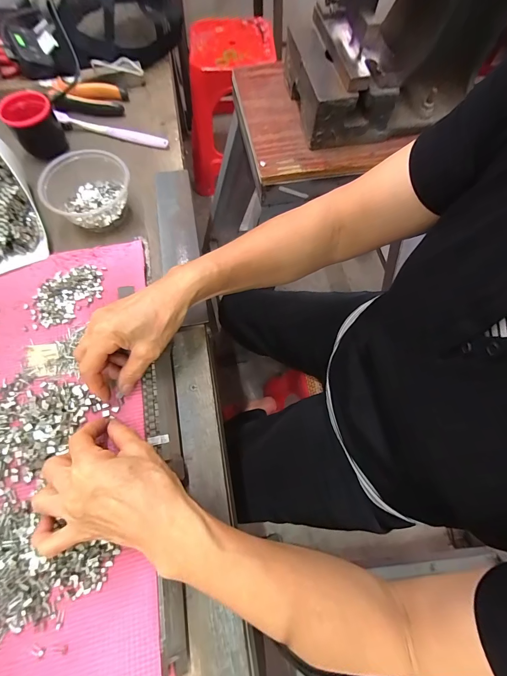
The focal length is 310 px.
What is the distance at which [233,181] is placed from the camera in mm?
861

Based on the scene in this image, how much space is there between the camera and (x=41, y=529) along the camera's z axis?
25.2 cm

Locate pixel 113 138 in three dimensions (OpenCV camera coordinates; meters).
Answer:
(-0.217, -0.309, 0.481)

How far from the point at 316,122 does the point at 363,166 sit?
0.345 ft

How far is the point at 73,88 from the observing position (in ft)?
1.615

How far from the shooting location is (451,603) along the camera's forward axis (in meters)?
0.211

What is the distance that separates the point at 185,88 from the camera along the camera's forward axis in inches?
62.07

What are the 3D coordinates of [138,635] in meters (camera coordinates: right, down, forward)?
(-0.095, 0.248, 0.259)

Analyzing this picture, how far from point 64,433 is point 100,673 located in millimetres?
195

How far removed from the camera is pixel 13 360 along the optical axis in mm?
341

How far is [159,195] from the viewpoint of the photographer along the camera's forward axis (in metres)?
0.440

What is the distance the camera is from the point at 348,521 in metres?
0.478

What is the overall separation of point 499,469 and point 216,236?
102.7 cm

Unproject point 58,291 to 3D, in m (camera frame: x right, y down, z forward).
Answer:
(-0.229, -0.055, 0.365)

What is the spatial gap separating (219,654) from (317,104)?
67.9 centimetres

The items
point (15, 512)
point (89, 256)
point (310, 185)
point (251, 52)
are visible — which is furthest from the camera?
point (251, 52)

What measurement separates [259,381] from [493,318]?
882 millimetres

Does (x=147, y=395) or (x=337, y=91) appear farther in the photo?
(x=337, y=91)

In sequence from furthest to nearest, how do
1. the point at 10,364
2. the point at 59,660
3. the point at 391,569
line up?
the point at 391,569
the point at 10,364
the point at 59,660

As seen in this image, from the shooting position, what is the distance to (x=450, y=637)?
0.194 m

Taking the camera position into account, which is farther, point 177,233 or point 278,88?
point 278,88

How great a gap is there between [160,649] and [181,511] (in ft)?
0.401

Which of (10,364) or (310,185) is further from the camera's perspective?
(310,185)
